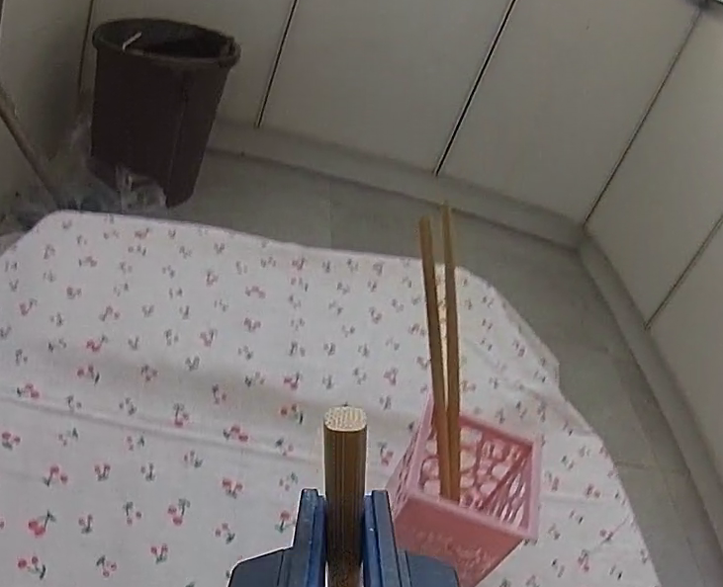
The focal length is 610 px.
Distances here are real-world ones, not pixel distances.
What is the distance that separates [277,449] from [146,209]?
65.0 cm

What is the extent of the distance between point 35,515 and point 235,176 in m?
1.008

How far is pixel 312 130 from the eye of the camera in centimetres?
126.4

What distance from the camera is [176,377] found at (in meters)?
0.428

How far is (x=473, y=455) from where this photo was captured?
363 millimetres

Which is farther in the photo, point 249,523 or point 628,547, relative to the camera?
point 628,547

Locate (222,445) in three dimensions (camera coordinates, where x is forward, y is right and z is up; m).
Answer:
(0.399, -0.095, -0.102)

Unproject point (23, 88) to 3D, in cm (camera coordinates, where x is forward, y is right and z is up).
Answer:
(82.7, -53.0, 34.1)

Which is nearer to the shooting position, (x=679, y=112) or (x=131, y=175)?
(x=131, y=175)

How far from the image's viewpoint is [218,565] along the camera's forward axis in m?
0.328

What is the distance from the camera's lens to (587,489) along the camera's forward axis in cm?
48.0

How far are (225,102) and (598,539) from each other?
107.7cm

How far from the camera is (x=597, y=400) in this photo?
1046 mm

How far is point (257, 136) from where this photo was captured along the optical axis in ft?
4.145

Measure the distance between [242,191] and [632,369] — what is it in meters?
0.874

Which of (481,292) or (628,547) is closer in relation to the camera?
(628,547)

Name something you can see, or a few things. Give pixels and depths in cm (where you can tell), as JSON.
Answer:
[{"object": "wooden chopstick", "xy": [344, 498], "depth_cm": 11.0}, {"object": "pink perforated holder", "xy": [473, 498]}, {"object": "dark bin", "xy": [163, 103], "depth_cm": 90.7}, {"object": "cherry-print cloth", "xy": [52, 508], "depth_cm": 31.6}]

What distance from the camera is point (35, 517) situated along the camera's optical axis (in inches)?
12.10
